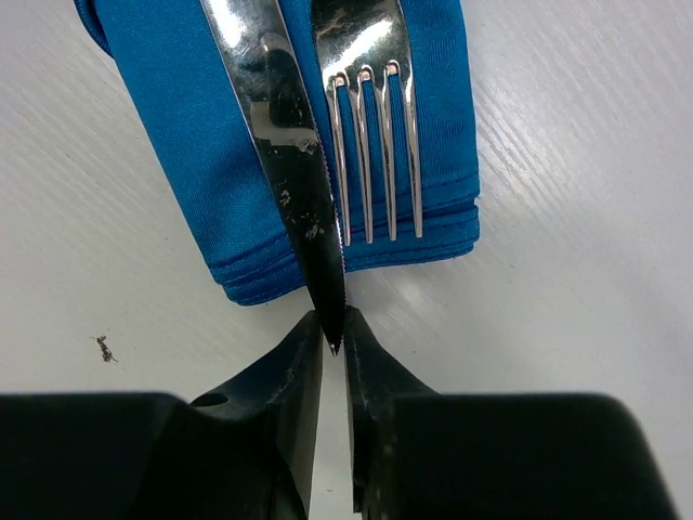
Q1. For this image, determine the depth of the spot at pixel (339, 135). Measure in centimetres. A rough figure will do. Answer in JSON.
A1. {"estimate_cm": 11}

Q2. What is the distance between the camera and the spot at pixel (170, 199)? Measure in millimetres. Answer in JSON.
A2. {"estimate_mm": 134}

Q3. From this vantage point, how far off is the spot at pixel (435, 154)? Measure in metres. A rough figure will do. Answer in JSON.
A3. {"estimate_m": 0.11}

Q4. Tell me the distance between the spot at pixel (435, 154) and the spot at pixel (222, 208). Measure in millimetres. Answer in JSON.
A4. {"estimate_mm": 59}

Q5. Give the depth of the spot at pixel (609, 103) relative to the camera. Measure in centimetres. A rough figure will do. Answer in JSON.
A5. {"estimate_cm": 12}

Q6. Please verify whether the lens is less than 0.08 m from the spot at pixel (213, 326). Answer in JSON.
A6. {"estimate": false}

